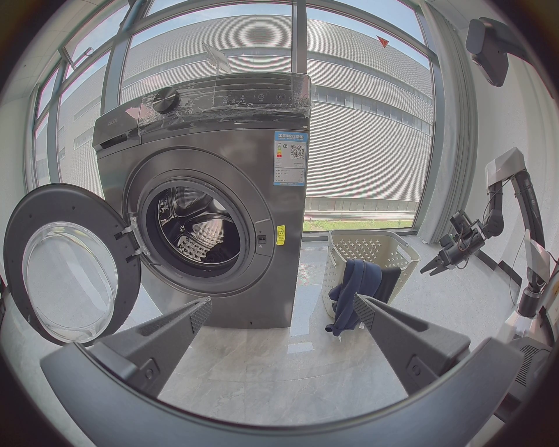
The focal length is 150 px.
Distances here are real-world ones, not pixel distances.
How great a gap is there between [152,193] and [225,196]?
19.7cm

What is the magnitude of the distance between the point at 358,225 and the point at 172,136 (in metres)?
1.479

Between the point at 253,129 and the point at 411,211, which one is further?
the point at 411,211

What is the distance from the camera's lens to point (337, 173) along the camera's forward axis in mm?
1101

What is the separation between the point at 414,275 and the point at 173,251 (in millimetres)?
1404

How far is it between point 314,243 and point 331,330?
77.5 centimetres

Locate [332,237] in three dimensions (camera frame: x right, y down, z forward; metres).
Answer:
(0.248, 0.066, 0.674)

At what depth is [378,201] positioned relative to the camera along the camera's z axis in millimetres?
1249

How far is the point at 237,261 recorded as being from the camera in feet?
1.317

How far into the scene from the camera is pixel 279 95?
9.14 inches

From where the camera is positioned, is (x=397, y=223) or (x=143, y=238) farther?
(x=397, y=223)

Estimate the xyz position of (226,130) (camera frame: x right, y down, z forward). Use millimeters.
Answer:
(-103, -181, 258)

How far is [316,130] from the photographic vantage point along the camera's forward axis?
0.947 m

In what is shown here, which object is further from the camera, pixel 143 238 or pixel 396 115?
pixel 396 115

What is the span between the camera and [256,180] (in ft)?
1.010

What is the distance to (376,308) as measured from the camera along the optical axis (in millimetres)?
71

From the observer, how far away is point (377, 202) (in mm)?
1250

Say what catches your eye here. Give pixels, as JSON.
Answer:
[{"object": "drum", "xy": [195, 230]}]
